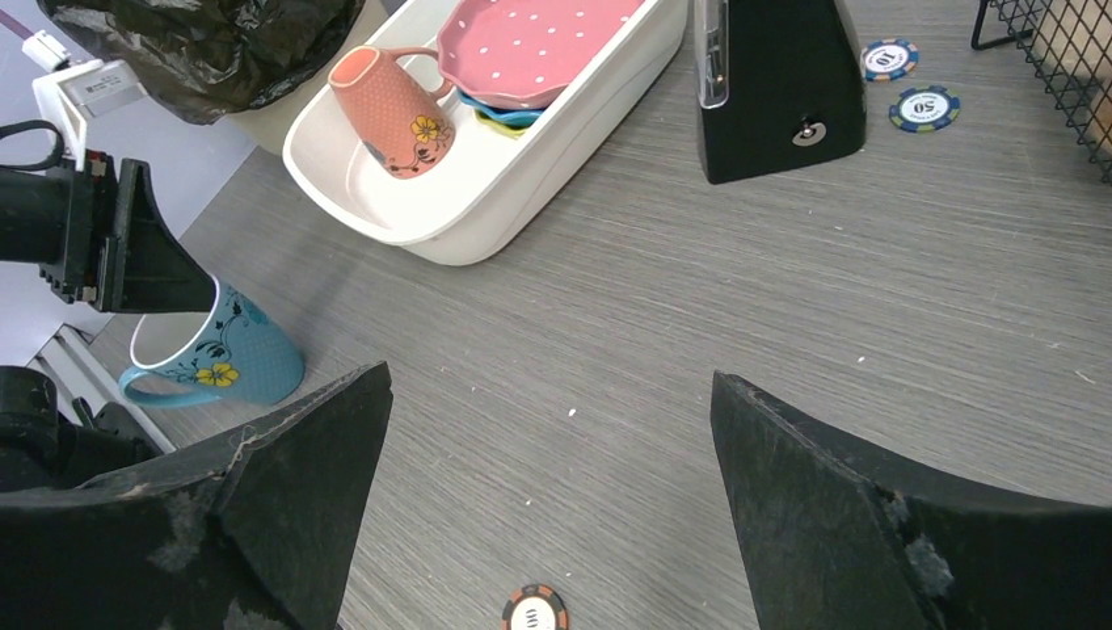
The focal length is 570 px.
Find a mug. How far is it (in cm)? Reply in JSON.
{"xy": [399, 121], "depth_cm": 50.5}
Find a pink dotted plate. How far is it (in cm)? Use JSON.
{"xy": [519, 46], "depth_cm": 49.9}
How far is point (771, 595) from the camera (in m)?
0.11
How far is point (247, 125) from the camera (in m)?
0.58
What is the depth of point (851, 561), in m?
0.08
